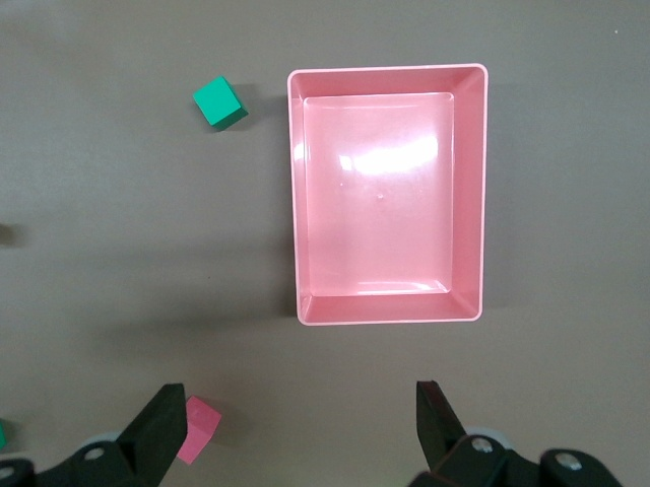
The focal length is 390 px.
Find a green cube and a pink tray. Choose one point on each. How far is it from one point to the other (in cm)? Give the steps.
Green cube: pixel (217, 100), depth ≈ 52.4 cm
Pink tray: pixel (389, 139), depth ≈ 57.3 cm
Offset in the image plane ≈ 24.0 cm
Depth offset = 57.3 − 52.4 = 4.9 cm
Distance = √(offset in the image plane² + depth offset²) = √(24.0² + 4.9²) = 24.5 cm
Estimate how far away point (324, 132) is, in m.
0.574
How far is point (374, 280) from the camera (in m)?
0.607
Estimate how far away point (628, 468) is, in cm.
64.8
